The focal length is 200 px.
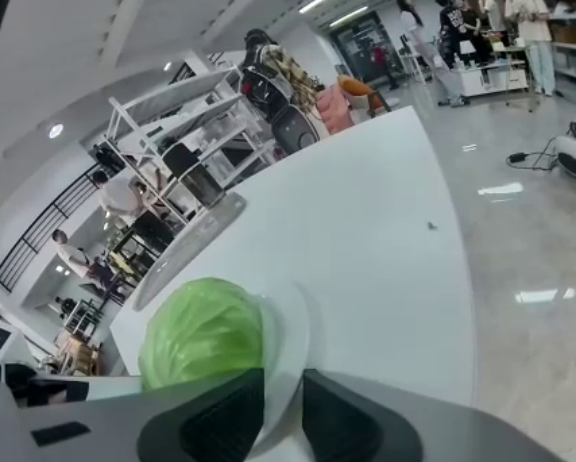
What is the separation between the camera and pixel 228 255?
0.29 meters

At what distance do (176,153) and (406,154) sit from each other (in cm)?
58.3

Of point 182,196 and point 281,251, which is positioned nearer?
point 281,251

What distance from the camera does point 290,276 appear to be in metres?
0.18

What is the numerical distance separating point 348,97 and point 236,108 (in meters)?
1.93

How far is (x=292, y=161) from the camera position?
0.52 meters

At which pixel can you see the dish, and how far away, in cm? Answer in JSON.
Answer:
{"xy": [290, 320], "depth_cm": 13.5}

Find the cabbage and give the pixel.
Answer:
(203,331)

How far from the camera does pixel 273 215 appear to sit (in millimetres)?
313

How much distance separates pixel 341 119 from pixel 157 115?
224.5cm

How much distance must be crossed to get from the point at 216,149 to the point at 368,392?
99.45 inches

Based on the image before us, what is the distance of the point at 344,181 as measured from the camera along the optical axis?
26.7 cm

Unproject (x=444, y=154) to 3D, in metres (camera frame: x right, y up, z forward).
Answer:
(1.322, 0.701, 1.497)

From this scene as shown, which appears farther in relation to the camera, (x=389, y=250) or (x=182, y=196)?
(x=182, y=196)

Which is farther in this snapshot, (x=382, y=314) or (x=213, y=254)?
(x=213, y=254)

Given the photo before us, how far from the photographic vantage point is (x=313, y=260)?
179 millimetres

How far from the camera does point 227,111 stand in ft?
8.24

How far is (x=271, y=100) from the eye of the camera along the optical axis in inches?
54.41

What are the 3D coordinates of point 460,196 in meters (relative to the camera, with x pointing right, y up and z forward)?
(1.079, 0.258, 1.080)
